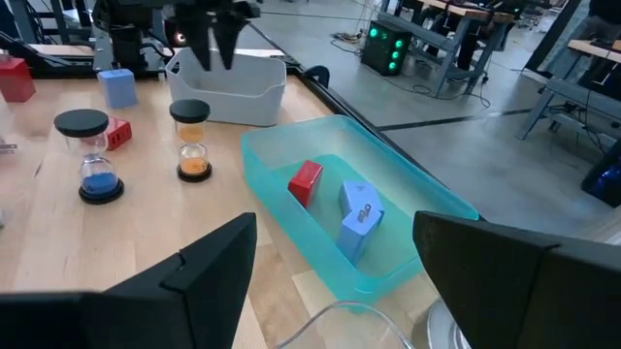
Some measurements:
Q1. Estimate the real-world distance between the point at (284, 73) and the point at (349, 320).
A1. It comes to 16.5in.

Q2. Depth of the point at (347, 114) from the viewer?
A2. 24.4in or so.

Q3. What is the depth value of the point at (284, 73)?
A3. Somewhere near 22.1in.

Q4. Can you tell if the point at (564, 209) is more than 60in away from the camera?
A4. Yes.

